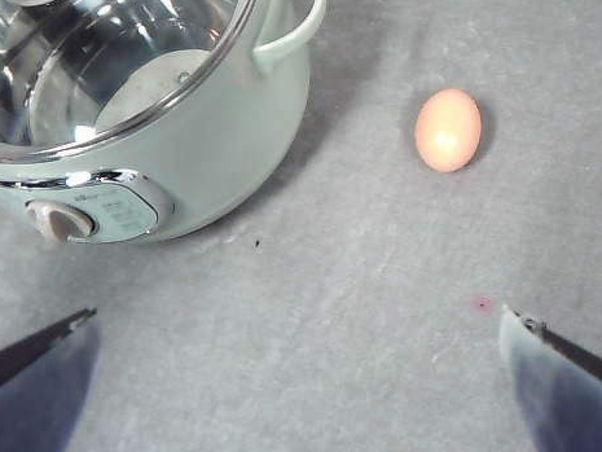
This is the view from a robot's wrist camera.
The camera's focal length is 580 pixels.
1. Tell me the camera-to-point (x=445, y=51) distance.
The z-distance from the camera to point (x=445, y=51) is 44.1 centimeters.
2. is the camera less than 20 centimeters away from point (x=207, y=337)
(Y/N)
N
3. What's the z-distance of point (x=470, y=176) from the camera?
Point (x=470, y=176) lies at roughly 39.5 centimeters from the camera.
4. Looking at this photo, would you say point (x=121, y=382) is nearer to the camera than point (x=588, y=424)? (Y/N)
N
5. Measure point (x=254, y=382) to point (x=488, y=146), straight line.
The segment joining point (x=254, y=382) and point (x=488, y=146) has a length of 22.4 centimeters.
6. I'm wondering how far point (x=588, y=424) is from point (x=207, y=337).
The segment joining point (x=207, y=337) and point (x=588, y=424) has a length of 31.9 centimeters.
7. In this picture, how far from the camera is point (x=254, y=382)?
From the viewpoint of this photo, point (x=254, y=382) is 37.5 centimeters away.
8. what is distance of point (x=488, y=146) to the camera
Along the camera's viewing axis, point (x=488, y=146) is 40.1 centimeters out.
